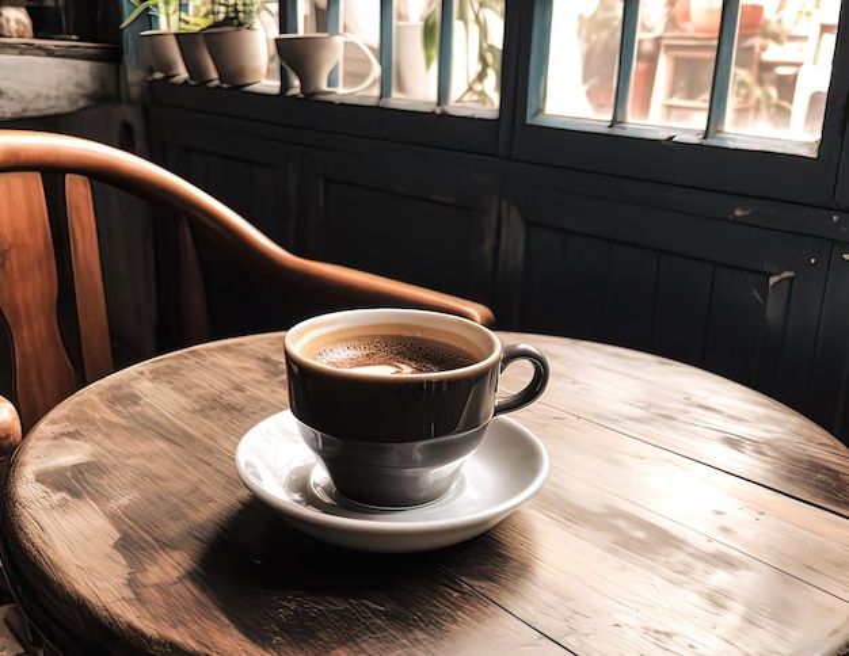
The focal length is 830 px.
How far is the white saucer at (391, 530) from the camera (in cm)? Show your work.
Edge pixels: (235, 465), (548, 473)
Real size: about 20.9 cm
Apparent size = sqrt((548 - 235)^2 + (473 - 465)^2) = 313 px
Distance = focal length * real size / apparent size = 830 * 20.9 / 313 = 55.4 cm
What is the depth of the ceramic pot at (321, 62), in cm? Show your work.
Edge pixels: (283, 64), (378, 62)
Real size: about 17.4 cm
Apparent size = sqrt((378 - 283)^2 + (64 - 62)^2) = 95 px
Distance = focal length * real size / apparent size = 830 * 17.4 / 95 = 152.0 cm
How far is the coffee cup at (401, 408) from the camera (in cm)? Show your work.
Edge pixels: (286, 372), (550, 372)
Real size: about 16.6 cm
Apparent size = 550 - 286 = 264 px
Distance = focal length * real size / apparent size = 830 * 16.6 / 264 = 52.2 cm
